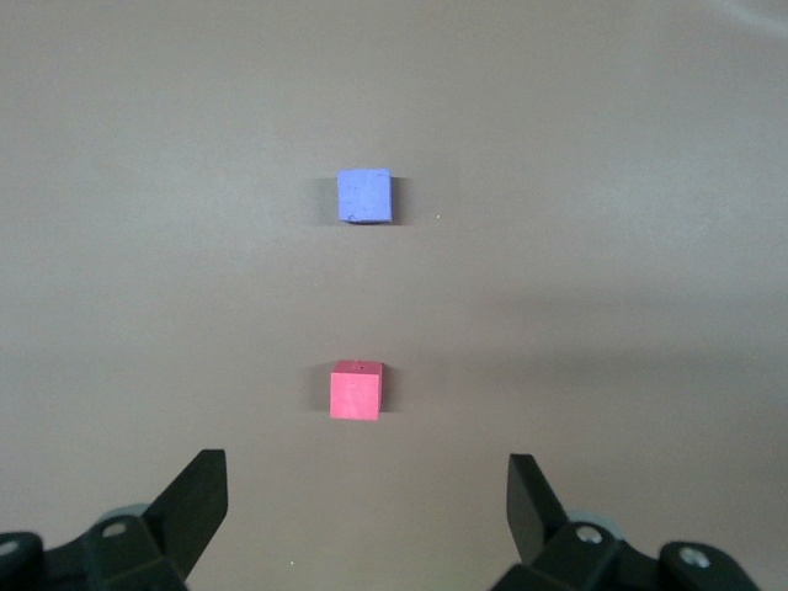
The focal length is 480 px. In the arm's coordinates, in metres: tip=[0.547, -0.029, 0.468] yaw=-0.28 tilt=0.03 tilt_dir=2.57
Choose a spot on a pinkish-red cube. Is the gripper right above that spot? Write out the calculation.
Pinkish-red cube: at (357, 381)
Going straight down, the gripper lands at: (400, 319)
Offset right in the picture ≈ -0.053 m
Offset up in the picture ≈ -0.069 m
Picture right, in the arm's axes = (cos(yaw), sin(yaw)) = (cos(-0.28), sin(-0.28)) = (0.961, -0.276)
Picture up, in the arm's axes = (-sin(yaw), cos(yaw)) = (0.276, 0.961)
Move = offset right · picture right + offset up · picture up = -0.053 · (0.961, -0.276) + (-0.069) · (0.276, 0.961) = (-0.070, -0.052) m
Target = tip + move = (0.547, -0.029) + (-0.070, -0.052) = (0.477, -0.081) m
Length of the move = √((-0.070)² + (-0.052)²) = 0.087 m
Lined up (within 0.02 m)? 0.087 ≥ 0.02, so no
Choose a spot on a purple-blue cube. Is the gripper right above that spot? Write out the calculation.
Purple-blue cube: at (365, 187)
Going straight down, the gripper lands at: (400, 319)
Offset right in the picture ≈ -0.037 m
Offset up in the picture ≈ 0.163 m
Picture right, in the arm's axes = (cos(yaw), sin(yaw)) = (cos(-0.28), sin(-0.28)) = (0.961, -0.276)
Picture up, in the arm's axes = (-sin(yaw), cos(yaw)) = (0.276, 0.961)
Move = offset right · picture right + offset up · picture up = -0.037 · (0.961, -0.276) + 0.163 · (0.276, 0.961) = (0.009, 0.167) m
Target = tip + move = (0.547, -0.029) + (0.009, 0.167) = (0.556, 0.138) m
Length of the move = √(0.009² + 0.167²) = 0.167 m
Lined up (within 0.02 m)? 0.167 ≥ 0.02, so no
